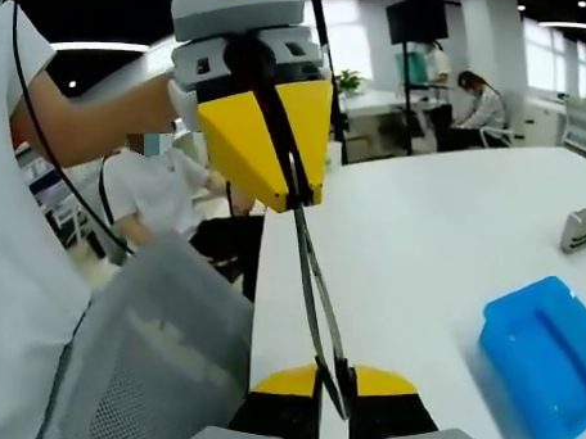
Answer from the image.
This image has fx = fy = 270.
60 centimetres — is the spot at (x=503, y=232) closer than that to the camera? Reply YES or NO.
YES

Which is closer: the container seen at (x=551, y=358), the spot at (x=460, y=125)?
the container seen at (x=551, y=358)

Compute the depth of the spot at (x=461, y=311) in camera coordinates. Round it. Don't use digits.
twenty-six centimetres

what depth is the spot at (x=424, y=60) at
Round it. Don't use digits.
one hundred forty-one centimetres

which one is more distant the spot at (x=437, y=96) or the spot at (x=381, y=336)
the spot at (x=437, y=96)

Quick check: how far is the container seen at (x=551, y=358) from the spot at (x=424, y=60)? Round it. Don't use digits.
one hundred eighty-three centimetres

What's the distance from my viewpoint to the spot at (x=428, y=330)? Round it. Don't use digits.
twenty-six centimetres

